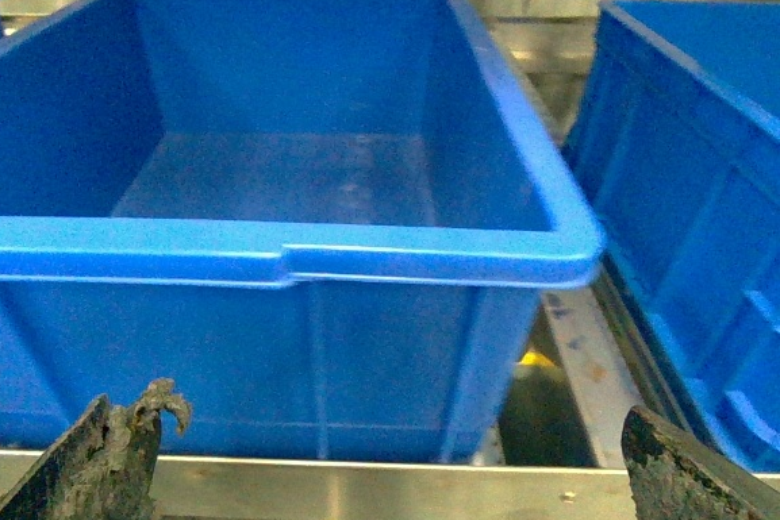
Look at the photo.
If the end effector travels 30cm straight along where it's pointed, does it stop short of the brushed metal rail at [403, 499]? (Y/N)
N.
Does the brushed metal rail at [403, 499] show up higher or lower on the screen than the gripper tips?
Lower.
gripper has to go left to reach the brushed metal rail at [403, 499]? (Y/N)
N.
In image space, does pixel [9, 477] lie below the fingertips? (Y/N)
Y.
